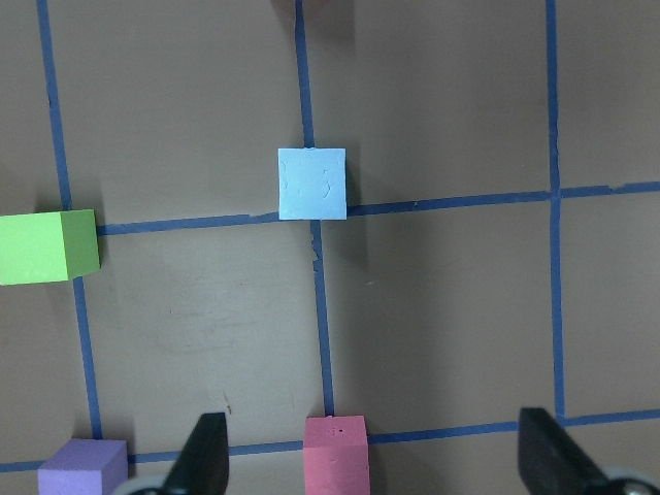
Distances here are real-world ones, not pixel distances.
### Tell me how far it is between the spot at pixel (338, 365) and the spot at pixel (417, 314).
0.096 m.

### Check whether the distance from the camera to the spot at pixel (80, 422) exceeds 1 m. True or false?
False.

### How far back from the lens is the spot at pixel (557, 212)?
0.477 m.

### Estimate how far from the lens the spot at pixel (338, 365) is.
0.490 m.

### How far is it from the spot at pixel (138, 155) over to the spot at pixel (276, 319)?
0.210 m.

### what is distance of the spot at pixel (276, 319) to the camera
0.484 m.

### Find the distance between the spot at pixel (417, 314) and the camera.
0.486 m.

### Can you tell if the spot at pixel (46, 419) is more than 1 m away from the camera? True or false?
False.

